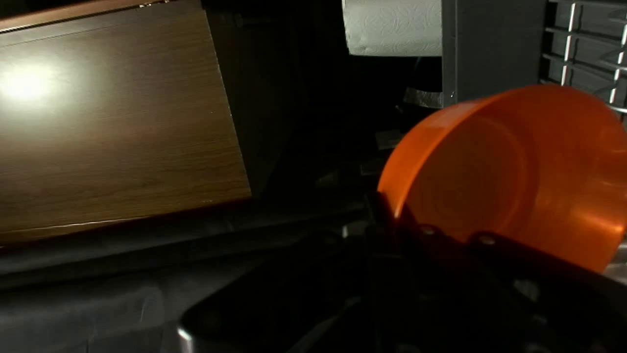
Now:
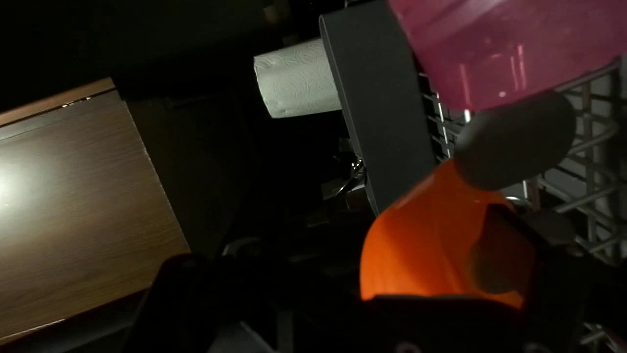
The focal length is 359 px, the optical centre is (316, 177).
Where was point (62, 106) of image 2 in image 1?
[140, 6]
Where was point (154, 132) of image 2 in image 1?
[227, 49]
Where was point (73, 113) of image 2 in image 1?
[150, 16]
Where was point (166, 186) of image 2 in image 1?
[233, 109]
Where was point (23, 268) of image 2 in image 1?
[87, 165]
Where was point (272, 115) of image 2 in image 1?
[350, 51]
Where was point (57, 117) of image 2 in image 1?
[133, 17]
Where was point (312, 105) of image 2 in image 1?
[397, 46]
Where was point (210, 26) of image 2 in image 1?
out of view
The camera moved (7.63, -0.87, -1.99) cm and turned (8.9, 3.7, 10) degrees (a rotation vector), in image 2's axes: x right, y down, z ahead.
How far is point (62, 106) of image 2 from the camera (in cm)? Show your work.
Same point in image 1: (140, 6)
Lens distortion: small
Without the rotation = (140, 6) rotated by (-8.9, -3.7, -10) degrees = (99, 99)
Disparity in x = 99 - 62 = 37 px
Pixels from centre = 99 - 316 = -217 px
Depth = (focal length * move right - pixels from centre * move ahead) / disparity = (359 * 7.63 - (-217) * (-1.99)) / 37 = (2739.17 - 431.83) / 37 = 2307.34 / 37 = 62.4 cm
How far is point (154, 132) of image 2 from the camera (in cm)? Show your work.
Same point in image 1: (227, 49)
Lens distortion: small
Without the rotation = (227, 49) rotated by (-8.9, -3.7, -10) degrees = (190, 126)
Disparity in x = 190 - 154 = 36 px
Pixels from centre = 190 - 316 = -126 px
Depth = (focal length * move right - pixels from centre * move ahead) / disparity = (359 * 7.63 - (-126) * (-1.99)) / 36 = (2739.17 - 250.74) / 36 = 2488.43 / 36 = 69.1 cm
